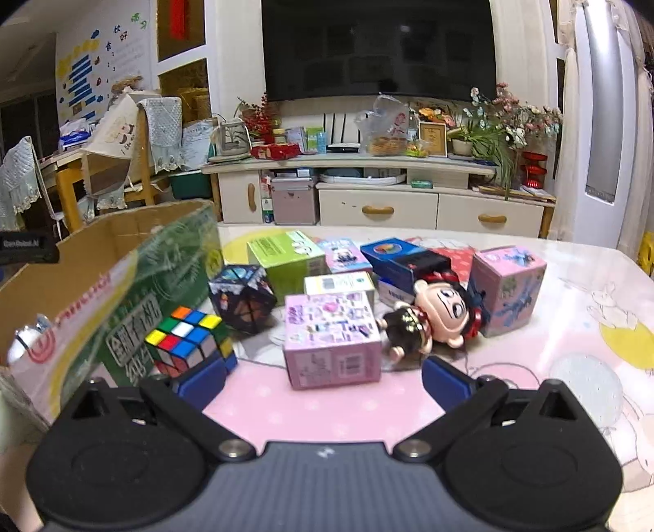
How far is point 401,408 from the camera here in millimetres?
197

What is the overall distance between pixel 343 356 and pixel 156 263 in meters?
0.174

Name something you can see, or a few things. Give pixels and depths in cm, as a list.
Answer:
- pink table (328,410): 20.0 cm
- pink carton (331,340): 20.0 cm
- doll (433,319): 22.3 cm
- dark puzzle cube (240,298): 24.5 cm

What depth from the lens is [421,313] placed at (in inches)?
8.63

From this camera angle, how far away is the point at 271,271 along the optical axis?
284 mm

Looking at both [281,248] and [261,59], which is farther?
[261,59]

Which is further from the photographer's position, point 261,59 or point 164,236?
point 261,59

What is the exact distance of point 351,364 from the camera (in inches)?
8.12

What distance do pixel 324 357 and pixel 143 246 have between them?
16.8 cm

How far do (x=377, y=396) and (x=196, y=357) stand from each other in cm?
13.0

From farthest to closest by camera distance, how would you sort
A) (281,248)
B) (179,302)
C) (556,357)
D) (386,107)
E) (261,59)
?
1. (261,59)
2. (386,107)
3. (281,248)
4. (179,302)
5. (556,357)

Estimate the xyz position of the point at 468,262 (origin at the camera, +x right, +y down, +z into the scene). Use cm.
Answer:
(18.6, -3.3, 36.7)

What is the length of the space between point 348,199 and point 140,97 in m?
1.175

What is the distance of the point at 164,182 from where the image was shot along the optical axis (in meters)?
1.415

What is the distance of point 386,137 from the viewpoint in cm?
111.0

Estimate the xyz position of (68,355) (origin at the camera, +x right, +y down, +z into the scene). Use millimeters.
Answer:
(-169, 44, 142)

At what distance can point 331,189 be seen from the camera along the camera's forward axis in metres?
1.234

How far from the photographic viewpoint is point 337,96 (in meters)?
1.250
